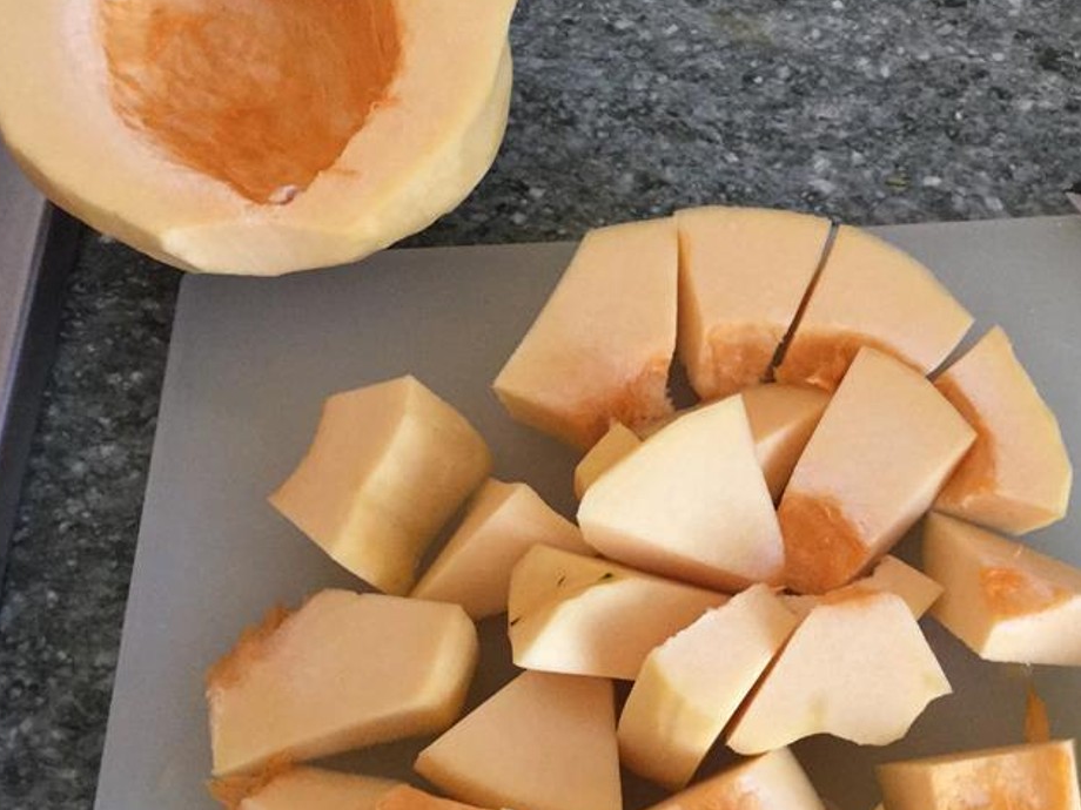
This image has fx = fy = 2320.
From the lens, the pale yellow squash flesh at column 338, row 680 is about 53.0 centimeters away.
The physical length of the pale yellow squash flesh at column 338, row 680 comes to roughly 6.3 centimeters.
